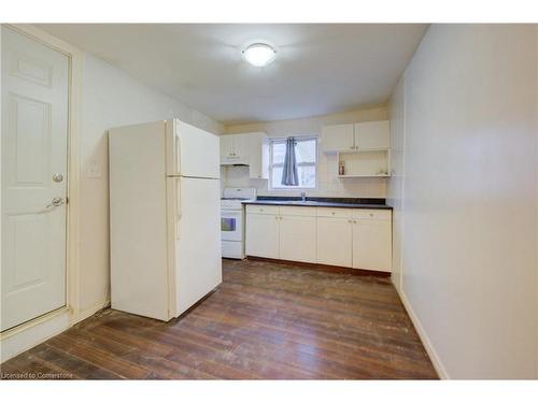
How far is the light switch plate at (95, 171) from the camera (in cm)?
200.4
